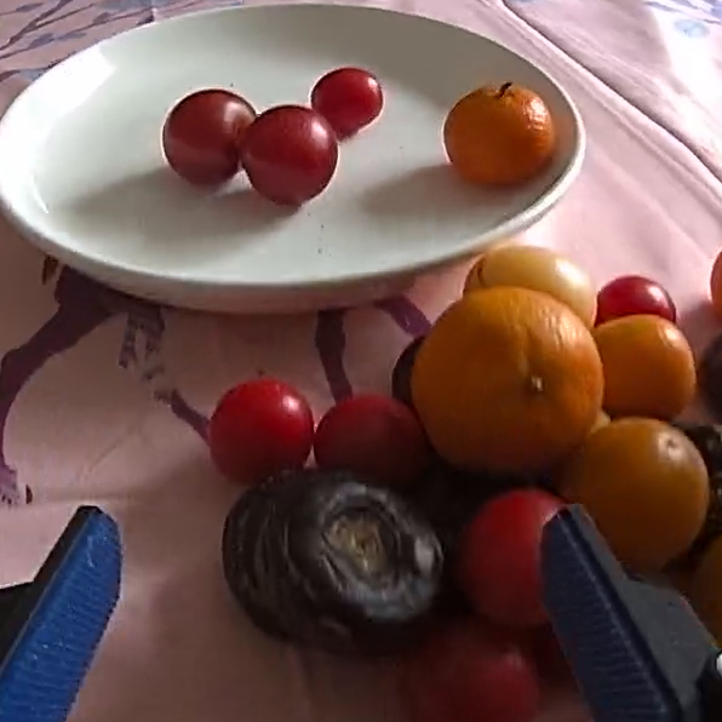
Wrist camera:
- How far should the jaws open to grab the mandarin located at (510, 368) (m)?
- 0.046 m
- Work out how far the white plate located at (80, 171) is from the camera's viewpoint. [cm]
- 31.8 cm
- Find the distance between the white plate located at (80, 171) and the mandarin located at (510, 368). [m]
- 0.231 m
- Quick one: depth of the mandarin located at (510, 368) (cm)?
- 16.5 cm
